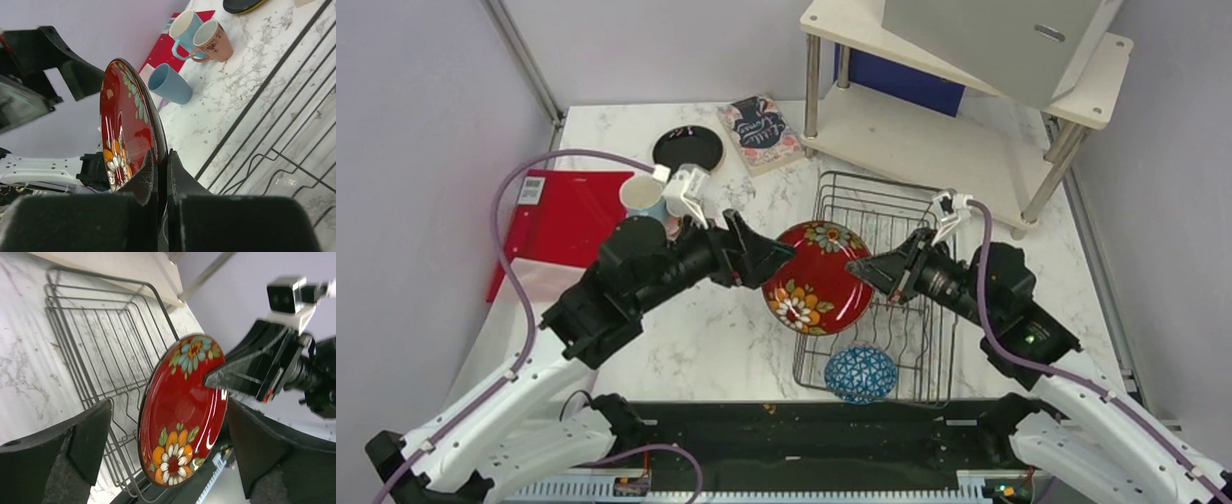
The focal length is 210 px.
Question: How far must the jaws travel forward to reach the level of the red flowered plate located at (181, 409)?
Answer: 3.5 cm

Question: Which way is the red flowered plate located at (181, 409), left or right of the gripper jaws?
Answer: right

